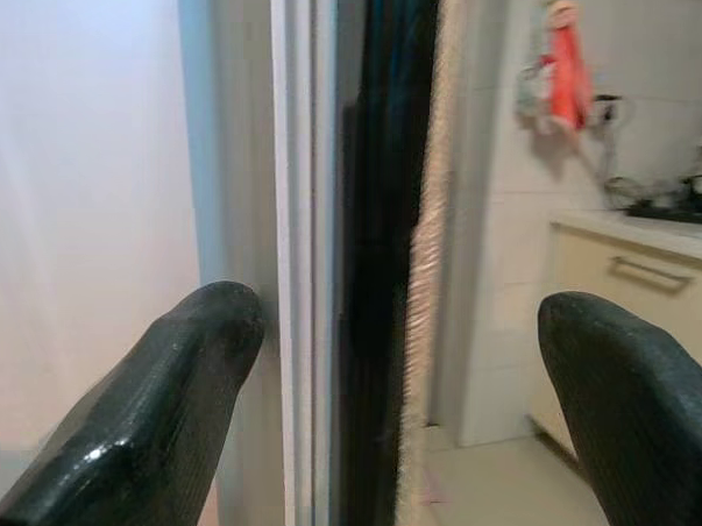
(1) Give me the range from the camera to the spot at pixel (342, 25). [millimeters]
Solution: 82 mm
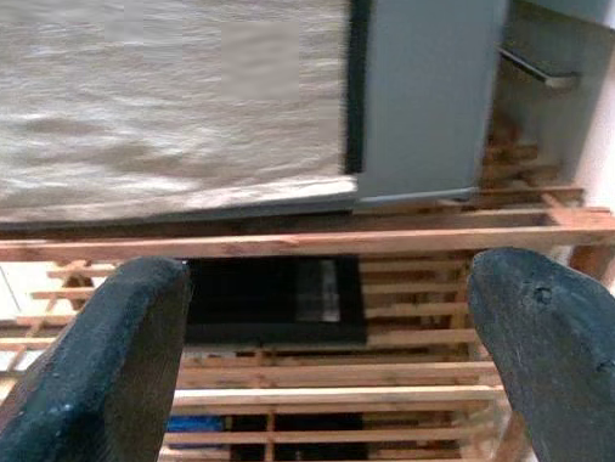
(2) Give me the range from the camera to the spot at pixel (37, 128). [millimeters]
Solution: 346 mm
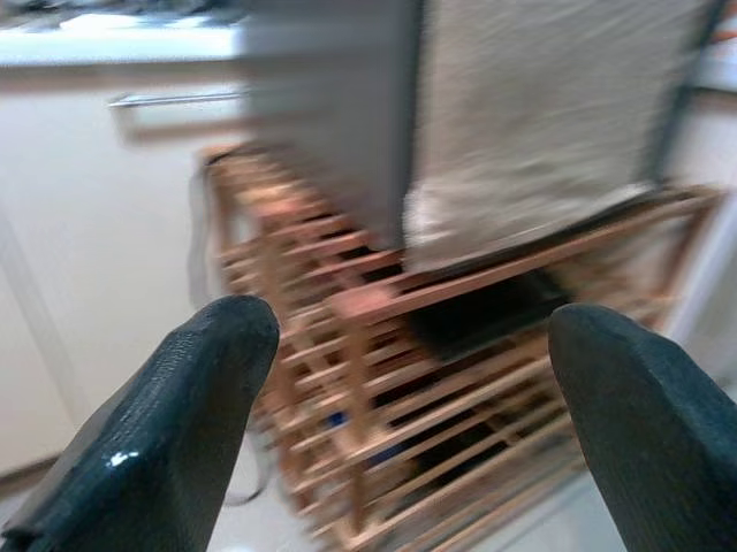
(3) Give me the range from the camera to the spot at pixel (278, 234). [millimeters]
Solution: 582 mm
